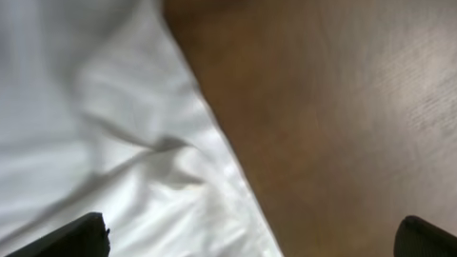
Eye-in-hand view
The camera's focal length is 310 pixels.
the white fabric near <86, 135> z-depth: 17.1 cm
TCP lateral offset to the white fabric near <86, 135>: 9.2 cm left
